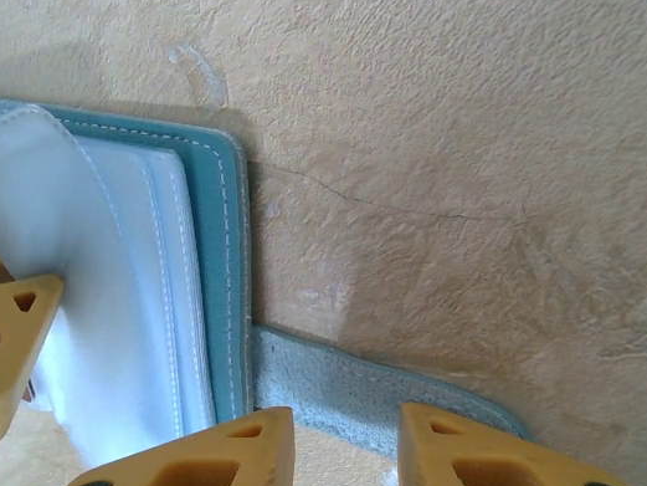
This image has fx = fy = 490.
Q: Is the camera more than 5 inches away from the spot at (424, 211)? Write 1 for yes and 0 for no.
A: 0
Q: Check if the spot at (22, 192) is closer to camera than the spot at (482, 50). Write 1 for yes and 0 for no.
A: 0
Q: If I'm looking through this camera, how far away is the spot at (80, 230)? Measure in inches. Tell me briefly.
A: Estimated at 4.4 inches.
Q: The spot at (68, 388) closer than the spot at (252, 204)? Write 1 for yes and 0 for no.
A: 0
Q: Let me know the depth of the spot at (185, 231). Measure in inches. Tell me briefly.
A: Close to 3.7 inches.
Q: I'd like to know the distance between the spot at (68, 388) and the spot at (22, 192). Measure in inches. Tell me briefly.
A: Looks like 2.4 inches.
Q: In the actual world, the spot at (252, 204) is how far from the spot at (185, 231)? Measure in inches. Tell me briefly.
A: 0.5 inches
